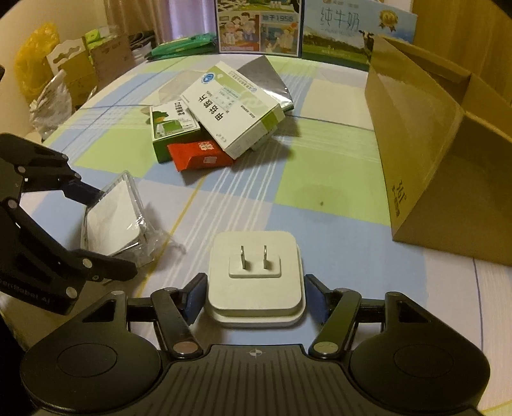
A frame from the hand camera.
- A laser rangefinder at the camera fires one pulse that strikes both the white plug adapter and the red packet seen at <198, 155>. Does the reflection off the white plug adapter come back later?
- no
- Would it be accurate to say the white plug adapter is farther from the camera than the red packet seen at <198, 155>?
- no
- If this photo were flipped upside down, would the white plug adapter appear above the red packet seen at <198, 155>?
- yes
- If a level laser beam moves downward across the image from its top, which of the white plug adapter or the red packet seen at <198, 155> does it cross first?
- the red packet
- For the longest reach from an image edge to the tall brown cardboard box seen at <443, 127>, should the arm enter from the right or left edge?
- left
